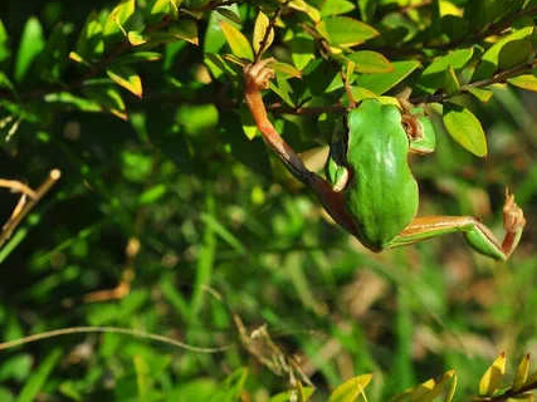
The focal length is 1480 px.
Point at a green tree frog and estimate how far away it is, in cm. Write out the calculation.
Position in the image: (377, 175)
Endpoints: (244, 82), (508, 255)
Span in the image = √((508 - 244)² + (255 - 82)²) = 316 px
Real span ≈ 8.0 cm
Distance = focal length · real span / span in the image = 1480 · 8.0 / 316 = 37.5 cm
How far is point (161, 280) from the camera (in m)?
0.521
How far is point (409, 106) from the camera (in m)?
0.378
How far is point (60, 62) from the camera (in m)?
0.428
